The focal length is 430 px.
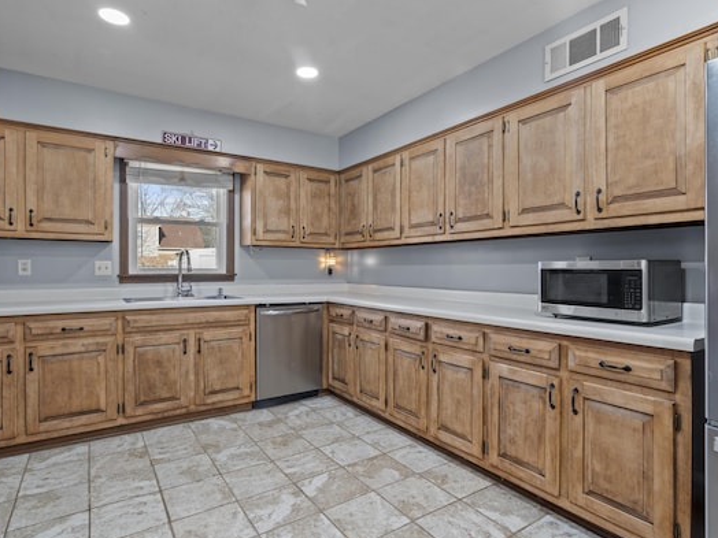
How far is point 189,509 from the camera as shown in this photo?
2.16 m

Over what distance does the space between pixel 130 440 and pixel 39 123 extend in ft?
7.88

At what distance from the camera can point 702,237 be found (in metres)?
2.11

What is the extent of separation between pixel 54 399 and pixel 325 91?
2.98 m

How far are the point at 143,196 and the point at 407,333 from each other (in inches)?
102

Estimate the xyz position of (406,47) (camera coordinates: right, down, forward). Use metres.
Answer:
(0.31, -1.45, 2.83)

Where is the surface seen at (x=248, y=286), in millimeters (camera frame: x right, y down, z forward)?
(-1089, 176, 4274)

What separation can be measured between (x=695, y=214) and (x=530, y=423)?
1.22m

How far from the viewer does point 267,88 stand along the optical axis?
3.46 meters

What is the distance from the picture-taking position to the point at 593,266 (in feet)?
7.00

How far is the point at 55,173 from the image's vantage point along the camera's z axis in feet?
10.5

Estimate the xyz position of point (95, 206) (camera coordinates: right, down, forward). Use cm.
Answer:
(-205, -49, 336)

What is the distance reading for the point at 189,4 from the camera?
2372 mm

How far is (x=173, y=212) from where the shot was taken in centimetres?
396

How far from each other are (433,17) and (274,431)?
2930 millimetres

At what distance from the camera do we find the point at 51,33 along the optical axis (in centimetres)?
264

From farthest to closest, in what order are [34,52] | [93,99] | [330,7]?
[93,99] > [34,52] > [330,7]

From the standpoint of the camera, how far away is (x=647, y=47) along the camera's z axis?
214cm

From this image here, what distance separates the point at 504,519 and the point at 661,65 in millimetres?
2267

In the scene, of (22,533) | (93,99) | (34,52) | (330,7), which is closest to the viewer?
(22,533)

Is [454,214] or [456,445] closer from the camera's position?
[456,445]

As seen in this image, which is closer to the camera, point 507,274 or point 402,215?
point 507,274

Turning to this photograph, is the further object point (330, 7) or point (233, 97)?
point (233, 97)
